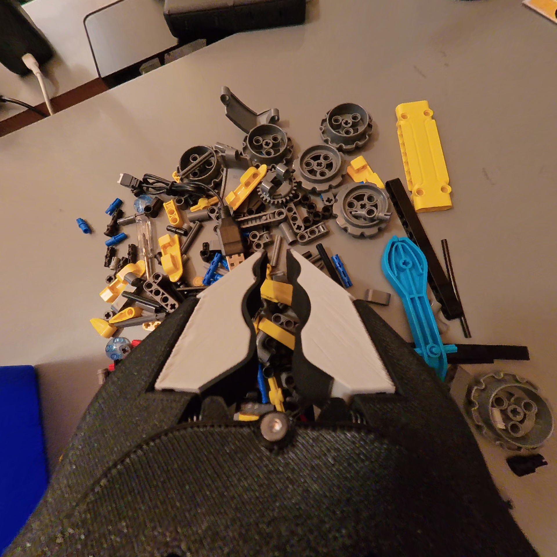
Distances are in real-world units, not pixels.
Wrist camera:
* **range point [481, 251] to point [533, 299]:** 41 millimeters.
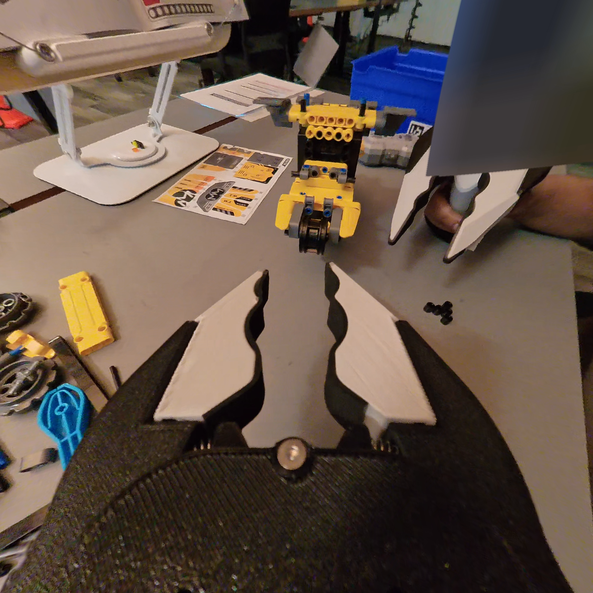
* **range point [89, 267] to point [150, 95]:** 3488 millimeters.
